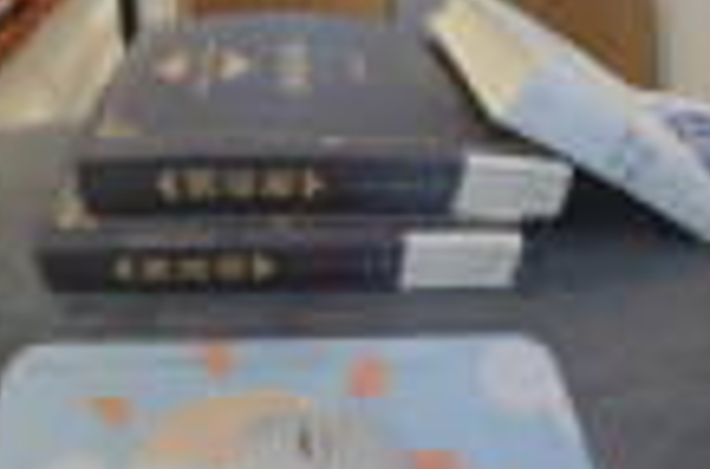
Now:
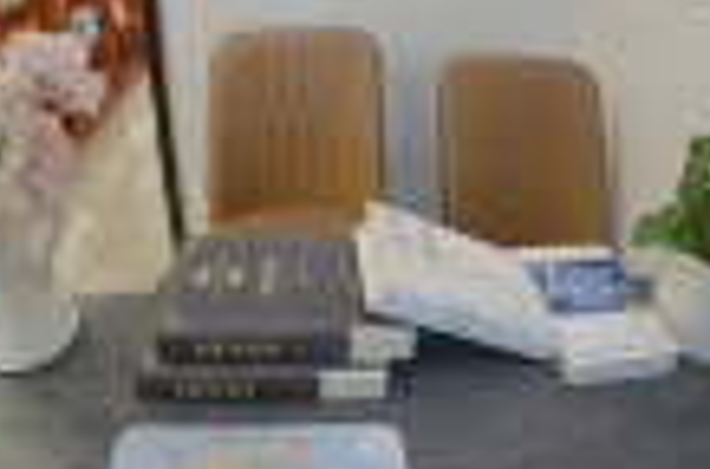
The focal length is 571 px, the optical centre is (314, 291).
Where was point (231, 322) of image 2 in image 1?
[230, 135]
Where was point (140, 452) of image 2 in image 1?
[46, 400]
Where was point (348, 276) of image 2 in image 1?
[435, 77]
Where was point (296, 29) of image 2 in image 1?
out of view
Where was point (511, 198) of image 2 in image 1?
hidden
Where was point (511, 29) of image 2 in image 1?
out of view
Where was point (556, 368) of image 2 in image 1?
out of view
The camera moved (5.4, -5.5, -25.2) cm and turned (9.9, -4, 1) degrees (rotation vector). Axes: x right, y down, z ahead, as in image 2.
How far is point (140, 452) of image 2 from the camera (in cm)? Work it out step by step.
Match in image 1: (46, 400)
Lens distortion: too large to triangulate
Depth ≈ 47.4 cm
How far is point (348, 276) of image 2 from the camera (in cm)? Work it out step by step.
Match in image 1: (435, 77)
Lens distortion: too large to triangulate
Depth ≈ 57.1 cm
